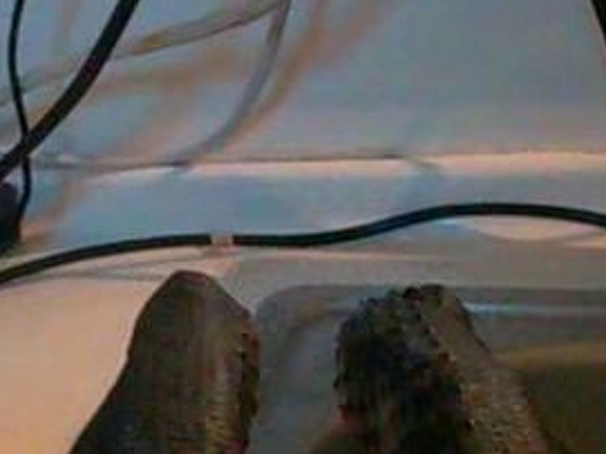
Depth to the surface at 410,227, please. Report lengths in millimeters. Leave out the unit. 398
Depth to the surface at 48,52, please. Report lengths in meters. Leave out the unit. 0.397
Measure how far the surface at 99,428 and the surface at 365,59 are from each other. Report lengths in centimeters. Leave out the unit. 32.5
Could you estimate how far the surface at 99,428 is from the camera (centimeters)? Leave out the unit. 7.4
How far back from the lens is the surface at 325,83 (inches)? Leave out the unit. 15.5
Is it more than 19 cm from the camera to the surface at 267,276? yes
